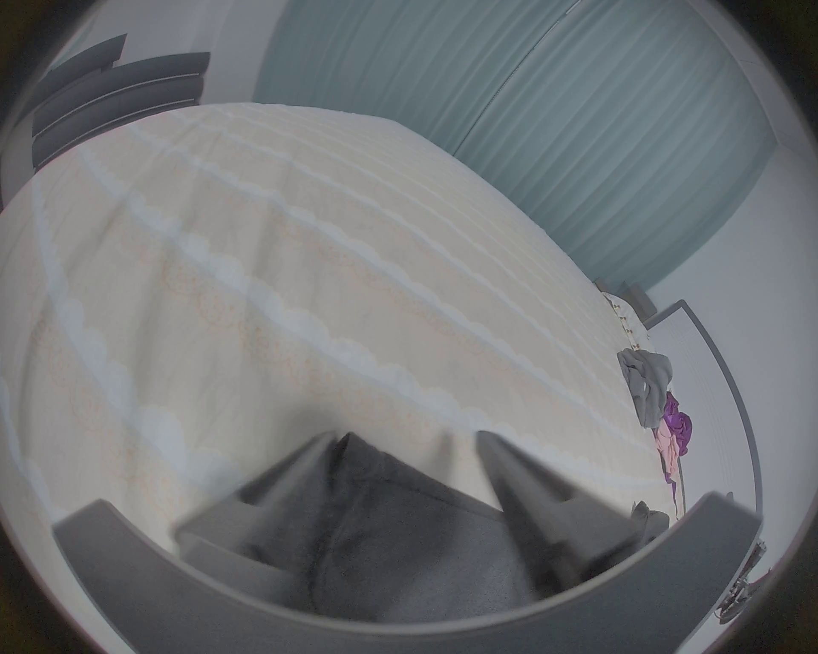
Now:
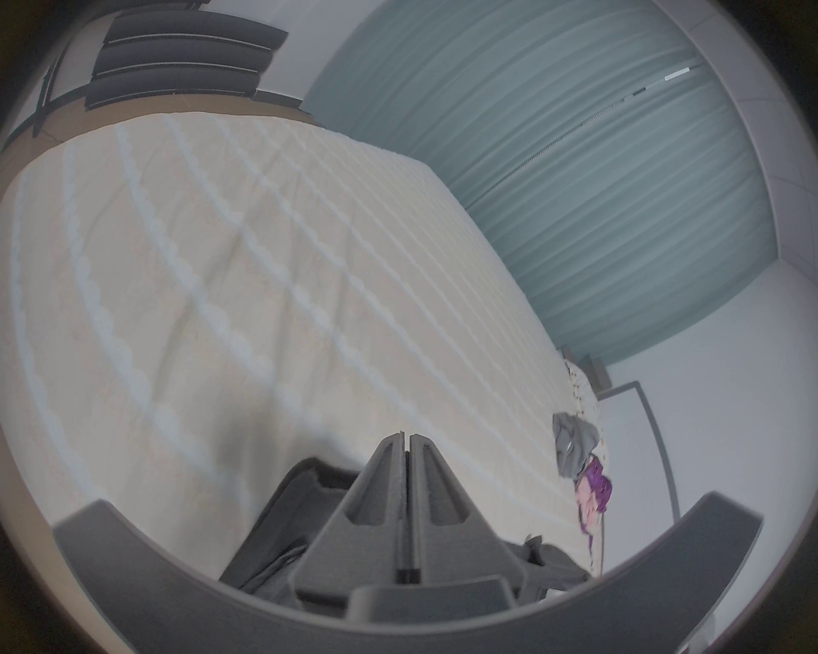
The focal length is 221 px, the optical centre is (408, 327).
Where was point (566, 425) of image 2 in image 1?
[634, 363]
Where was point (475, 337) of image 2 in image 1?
[511, 272]
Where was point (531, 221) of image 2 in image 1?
[526, 150]
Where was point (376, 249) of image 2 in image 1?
[336, 179]
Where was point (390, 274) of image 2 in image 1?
[362, 203]
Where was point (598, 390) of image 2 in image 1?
[644, 319]
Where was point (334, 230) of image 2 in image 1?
[266, 168]
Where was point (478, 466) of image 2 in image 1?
[568, 457]
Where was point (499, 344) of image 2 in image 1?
[541, 279]
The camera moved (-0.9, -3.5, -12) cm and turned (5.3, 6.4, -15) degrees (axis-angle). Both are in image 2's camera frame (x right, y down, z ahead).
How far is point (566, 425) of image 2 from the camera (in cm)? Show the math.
In image 1: (634, 363)
Lens distortion: too large to triangulate
Depth by eye: about 58.6 cm
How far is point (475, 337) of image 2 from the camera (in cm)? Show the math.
In image 1: (511, 272)
Lens distortion: too large to triangulate
Depth by eye: about 43.4 cm
